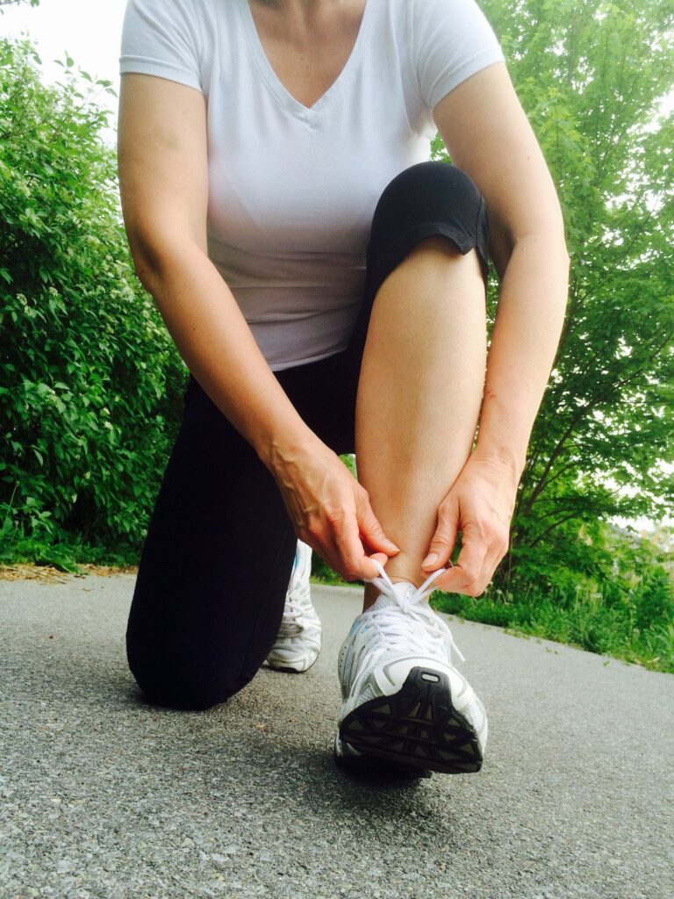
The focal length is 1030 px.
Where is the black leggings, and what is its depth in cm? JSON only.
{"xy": [239, 494], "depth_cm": 106.5}
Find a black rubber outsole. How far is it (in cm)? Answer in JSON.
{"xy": [414, 728], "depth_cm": 72.3}
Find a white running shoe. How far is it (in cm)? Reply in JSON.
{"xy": [406, 688], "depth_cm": 71.7}
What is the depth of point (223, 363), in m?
0.865
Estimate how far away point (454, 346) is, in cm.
84.7
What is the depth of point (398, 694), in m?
0.718
